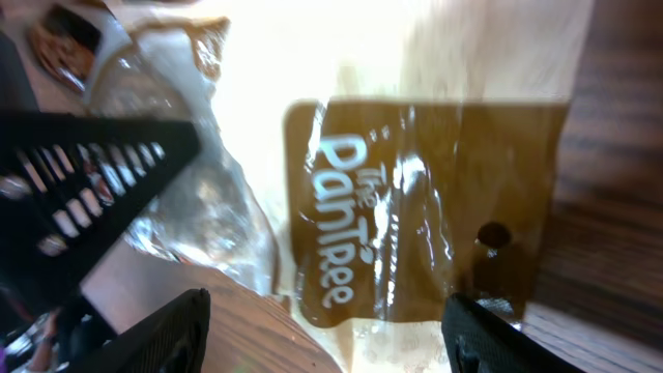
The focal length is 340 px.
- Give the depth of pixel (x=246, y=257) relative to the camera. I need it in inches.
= 5.8
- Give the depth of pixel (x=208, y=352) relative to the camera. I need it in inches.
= 10.5
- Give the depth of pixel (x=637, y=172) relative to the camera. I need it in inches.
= 2.7
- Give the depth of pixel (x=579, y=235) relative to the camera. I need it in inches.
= 3.1
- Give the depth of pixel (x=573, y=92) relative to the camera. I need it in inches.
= 2.8
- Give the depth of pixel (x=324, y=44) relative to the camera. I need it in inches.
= 3.8
